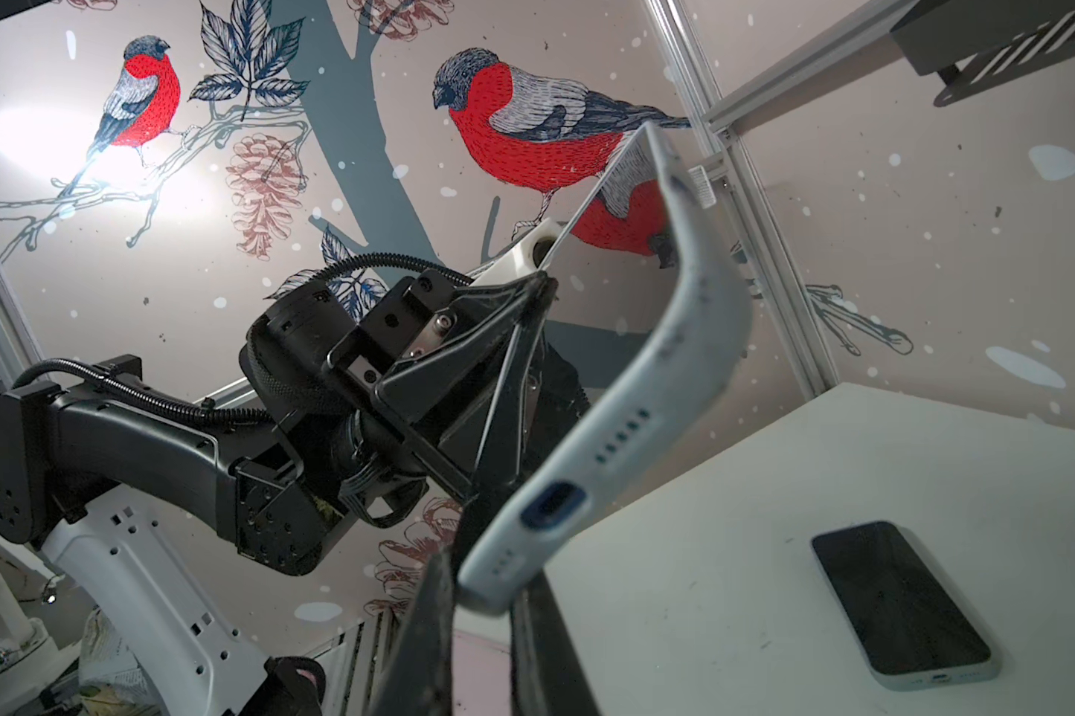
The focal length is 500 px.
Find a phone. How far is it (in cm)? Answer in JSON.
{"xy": [925, 649], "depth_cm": 35.0}
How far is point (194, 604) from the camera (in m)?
0.407
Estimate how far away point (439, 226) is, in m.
0.754
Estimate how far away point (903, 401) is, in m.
0.629
